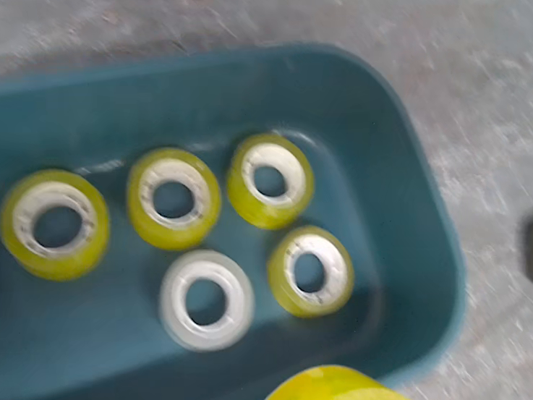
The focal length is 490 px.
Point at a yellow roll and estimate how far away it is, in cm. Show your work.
Pixel: (265, 149)
Endpoints: (255, 225), (286, 139)
Apparent span = √((286 - 255)² + (225 - 139)²) = 91 px
Physical span ≈ 5.2 cm
Distance from the camera = focal length × physical span / apparent span = 490 × 5.2 / 91 = 28.0 cm
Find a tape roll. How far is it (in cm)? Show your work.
Pixel: (53, 188)
Endpoints: (16, 259), (95, 189)
Apparent span = √((95 - 16)² + (259 - 189)²) = 106 px
Physical span ≈ 4.9 cm
Distance from the camera = focal length × physical span / apparent span = 490 × 4.9 / 106 = 22.7 cm
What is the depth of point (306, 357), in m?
0.272
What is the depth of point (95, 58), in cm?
28.5
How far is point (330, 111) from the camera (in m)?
0.289
